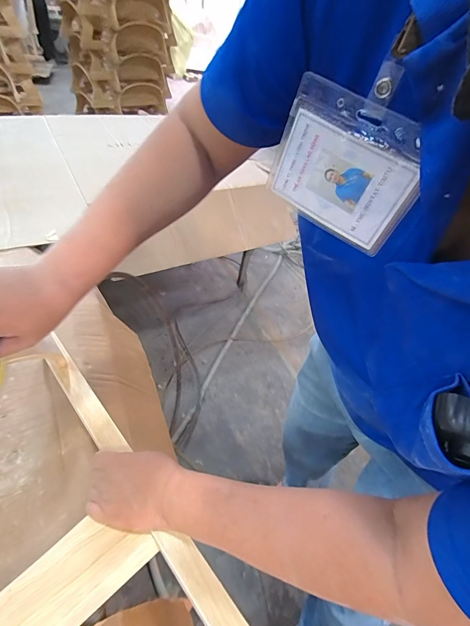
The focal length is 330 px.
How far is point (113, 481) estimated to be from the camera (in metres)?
0.374

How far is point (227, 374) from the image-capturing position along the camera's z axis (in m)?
1.418

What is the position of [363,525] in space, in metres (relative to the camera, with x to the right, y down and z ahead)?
(0.102, 0.169, 0.265)

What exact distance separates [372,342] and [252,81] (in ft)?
0.760

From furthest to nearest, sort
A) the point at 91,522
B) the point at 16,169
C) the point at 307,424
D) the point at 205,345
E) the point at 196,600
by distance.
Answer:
the point at 205,345, the point at 16,169, the point at 307,424, the point at 91,522, the point at 196,600

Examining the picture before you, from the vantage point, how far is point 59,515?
414 mm

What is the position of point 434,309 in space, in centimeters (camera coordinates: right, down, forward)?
(11.8, -0.2, 19.7)

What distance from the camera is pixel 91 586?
0.337 metres

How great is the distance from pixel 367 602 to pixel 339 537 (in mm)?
42

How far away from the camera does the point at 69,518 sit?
1.350ft

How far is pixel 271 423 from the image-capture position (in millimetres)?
1284

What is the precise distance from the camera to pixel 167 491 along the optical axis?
0.346 m

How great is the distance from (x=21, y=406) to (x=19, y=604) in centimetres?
26.8

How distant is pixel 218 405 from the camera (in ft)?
4.267

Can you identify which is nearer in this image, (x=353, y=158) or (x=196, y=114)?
(x=353, y=158)

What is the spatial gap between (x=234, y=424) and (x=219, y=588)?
93.3 centimetres

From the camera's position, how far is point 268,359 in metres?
1.509

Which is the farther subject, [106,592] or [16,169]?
[16,169]

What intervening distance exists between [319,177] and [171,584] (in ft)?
2.328

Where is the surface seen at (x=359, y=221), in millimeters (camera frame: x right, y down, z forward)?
(89, -66, 238)

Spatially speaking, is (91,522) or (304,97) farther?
(91,522)

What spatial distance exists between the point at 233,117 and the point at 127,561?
0.463m

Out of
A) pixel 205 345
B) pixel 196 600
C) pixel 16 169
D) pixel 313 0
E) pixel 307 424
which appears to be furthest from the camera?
pixel 205 345
